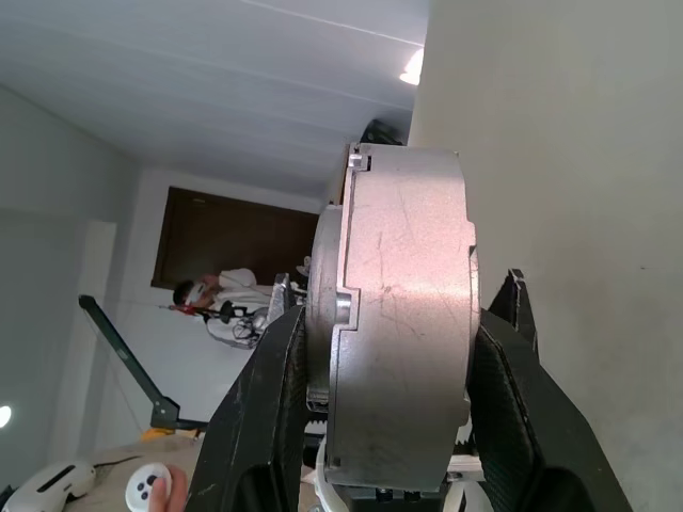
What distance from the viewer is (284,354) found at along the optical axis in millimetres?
77

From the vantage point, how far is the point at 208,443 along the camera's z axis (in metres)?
0.065

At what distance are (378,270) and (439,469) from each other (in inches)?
1.69

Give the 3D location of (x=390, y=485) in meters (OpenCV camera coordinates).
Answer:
(0.011, 0.049, 0.089)

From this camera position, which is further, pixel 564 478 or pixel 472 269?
pixel 472 269

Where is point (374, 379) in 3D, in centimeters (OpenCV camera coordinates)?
(0.7, 2.3, 7.8)

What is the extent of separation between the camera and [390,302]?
7.9cm

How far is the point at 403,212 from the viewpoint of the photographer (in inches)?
3.44

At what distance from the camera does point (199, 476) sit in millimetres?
61

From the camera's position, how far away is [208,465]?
0.062 metres

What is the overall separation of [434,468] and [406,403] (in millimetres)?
18

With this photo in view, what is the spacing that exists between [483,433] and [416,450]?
13 millimetres

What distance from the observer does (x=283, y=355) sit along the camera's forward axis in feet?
0.250

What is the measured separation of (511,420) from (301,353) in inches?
1.58

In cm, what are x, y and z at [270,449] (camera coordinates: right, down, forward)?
(-1.0, 2.9, 6.2)

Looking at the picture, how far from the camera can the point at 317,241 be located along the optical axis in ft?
0.347

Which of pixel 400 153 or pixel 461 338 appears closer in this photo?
pixel 461 338

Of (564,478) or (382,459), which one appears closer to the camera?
(564,478)

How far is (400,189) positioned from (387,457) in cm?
5.5

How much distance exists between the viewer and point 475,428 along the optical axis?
0.085 m
